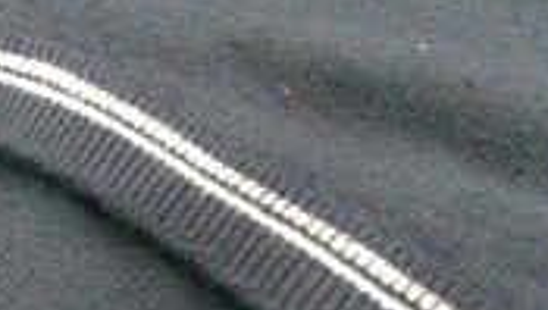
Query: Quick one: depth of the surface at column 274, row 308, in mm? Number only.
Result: 115
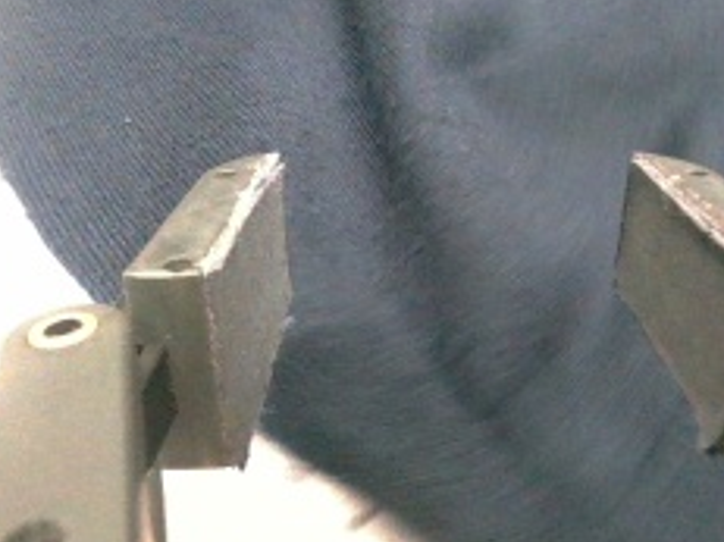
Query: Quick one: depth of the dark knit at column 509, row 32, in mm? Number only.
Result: 204
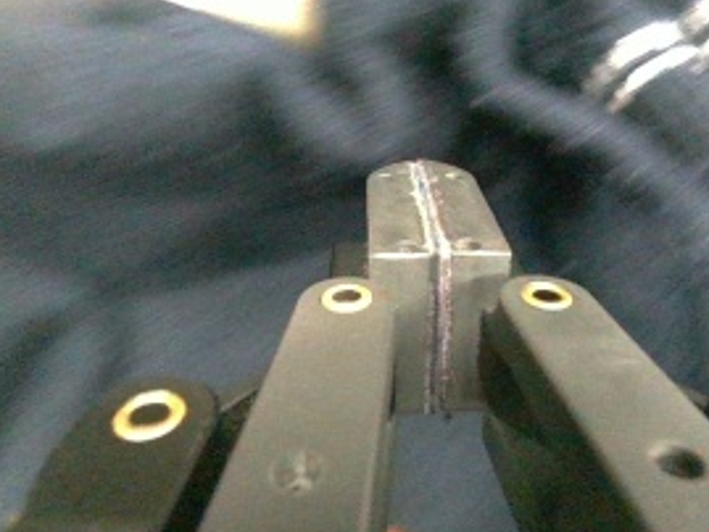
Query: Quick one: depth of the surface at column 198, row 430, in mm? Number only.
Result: 64
